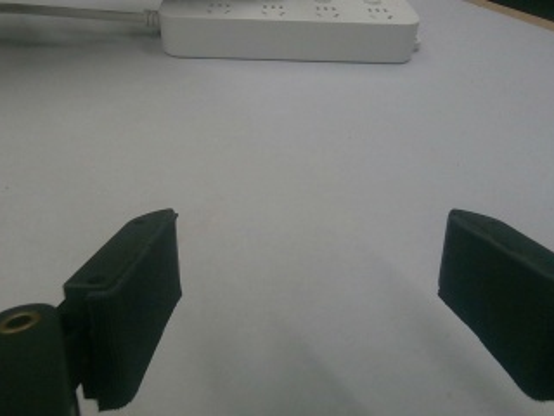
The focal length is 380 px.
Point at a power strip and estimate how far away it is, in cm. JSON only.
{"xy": [348, 30], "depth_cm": 28.1}
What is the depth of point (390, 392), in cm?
12.5
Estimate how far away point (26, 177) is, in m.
0.19
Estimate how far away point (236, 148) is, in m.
0.22
